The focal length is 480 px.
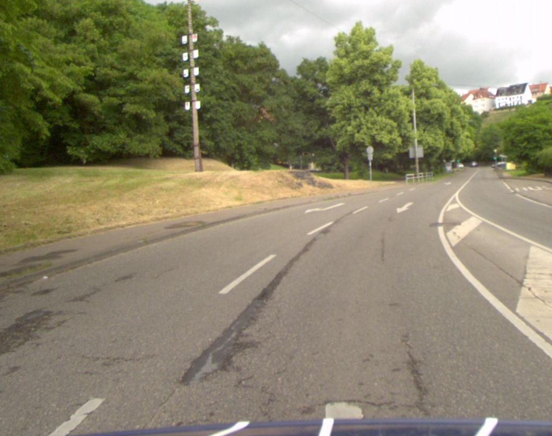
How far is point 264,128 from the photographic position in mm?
61505

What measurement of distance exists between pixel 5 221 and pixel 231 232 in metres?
6.15

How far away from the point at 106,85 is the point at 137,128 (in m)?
4.68

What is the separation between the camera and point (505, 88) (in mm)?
34521

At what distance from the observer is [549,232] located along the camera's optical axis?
11.1 metres

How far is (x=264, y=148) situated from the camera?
72.1 m

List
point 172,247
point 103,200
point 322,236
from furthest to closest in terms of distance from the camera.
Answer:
1. point 103,200
2. point 322,236
3. point 172,247

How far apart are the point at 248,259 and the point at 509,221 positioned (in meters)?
8.33

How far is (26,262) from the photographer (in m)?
10.0

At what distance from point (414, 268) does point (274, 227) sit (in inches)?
278

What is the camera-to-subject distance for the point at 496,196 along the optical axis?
24311 millimetres

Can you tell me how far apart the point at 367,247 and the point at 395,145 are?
3433 cm

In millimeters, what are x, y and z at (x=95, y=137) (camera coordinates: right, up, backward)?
(-13514, 6285, -38313)

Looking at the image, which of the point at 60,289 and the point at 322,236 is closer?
the point at 60,289

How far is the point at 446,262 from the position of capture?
8377mm

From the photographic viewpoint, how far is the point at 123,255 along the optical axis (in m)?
10.4

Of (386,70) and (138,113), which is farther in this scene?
(386,70)

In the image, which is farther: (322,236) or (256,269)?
(322,236)

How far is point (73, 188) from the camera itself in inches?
883

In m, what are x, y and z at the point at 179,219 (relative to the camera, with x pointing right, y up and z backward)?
(-3.17, -0.02, -17.02)

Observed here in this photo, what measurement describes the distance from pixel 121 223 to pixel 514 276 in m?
11.3

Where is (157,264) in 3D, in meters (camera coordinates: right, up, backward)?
(-2.16, -0.86, -9.55)

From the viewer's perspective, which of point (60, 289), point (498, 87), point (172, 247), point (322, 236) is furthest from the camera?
point (498, 87)
